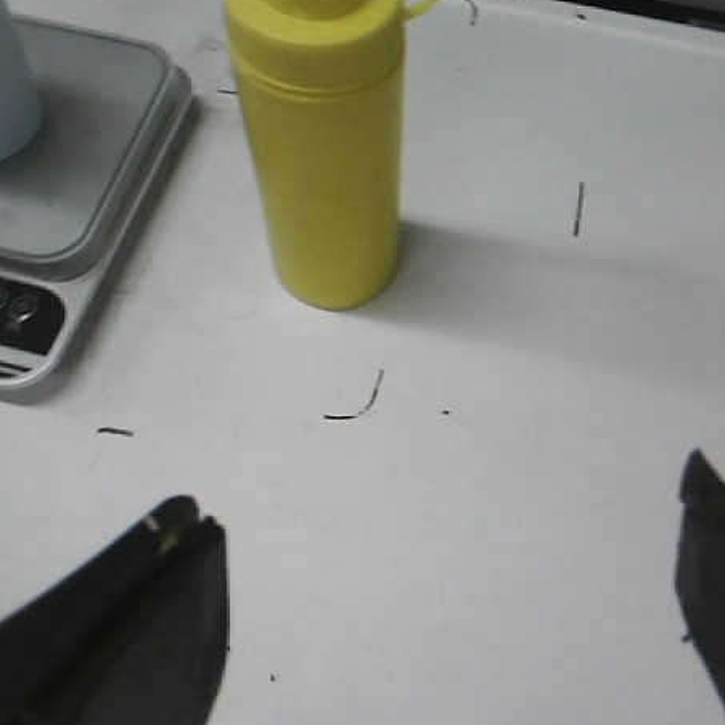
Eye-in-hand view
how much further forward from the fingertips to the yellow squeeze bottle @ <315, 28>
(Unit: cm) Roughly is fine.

17 centimeters

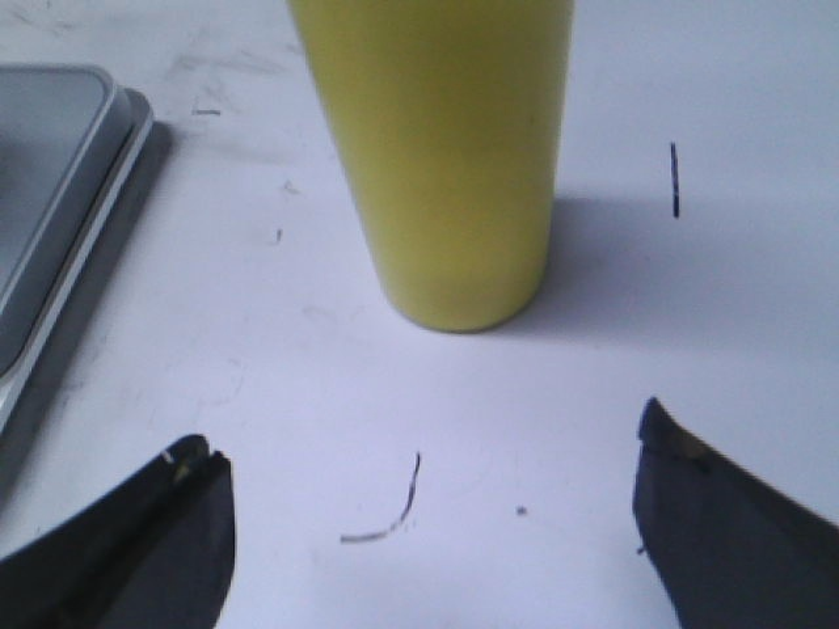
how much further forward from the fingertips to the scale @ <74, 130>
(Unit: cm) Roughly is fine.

17 centimeters

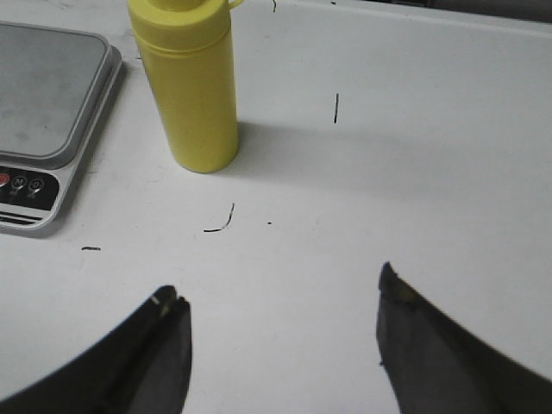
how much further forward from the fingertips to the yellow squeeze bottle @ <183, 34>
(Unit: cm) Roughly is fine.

17 centimeters

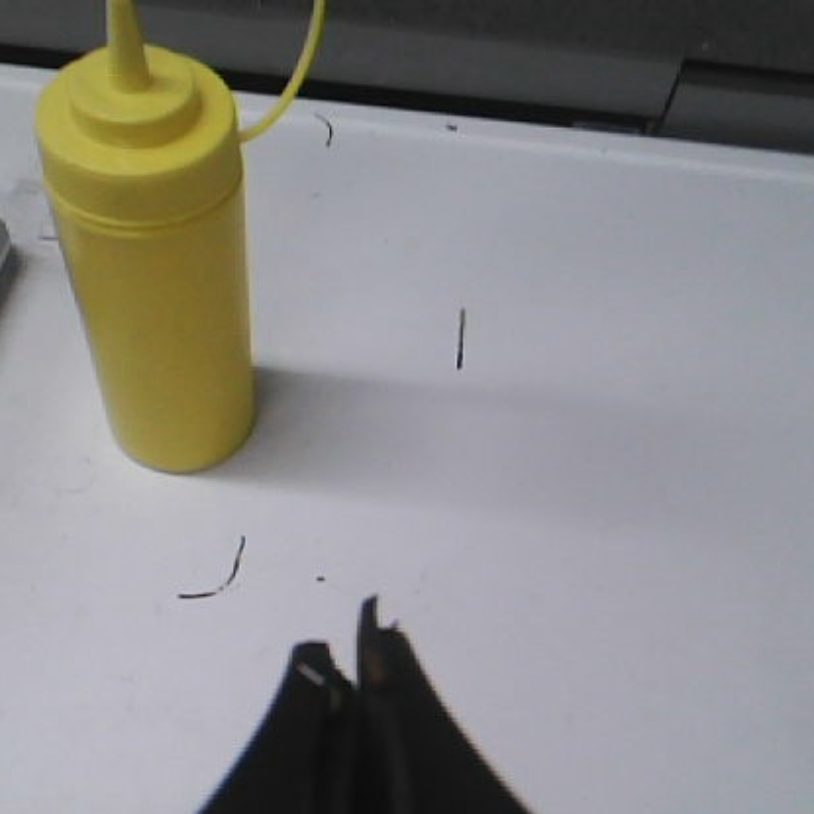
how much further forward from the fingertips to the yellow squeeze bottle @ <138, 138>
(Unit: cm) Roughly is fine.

19 centimeters

